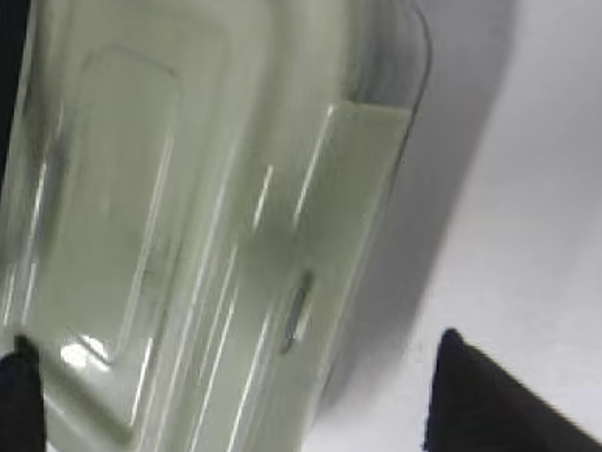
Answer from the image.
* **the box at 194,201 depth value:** 0.155 m
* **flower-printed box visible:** No
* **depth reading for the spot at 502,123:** 0.178 m
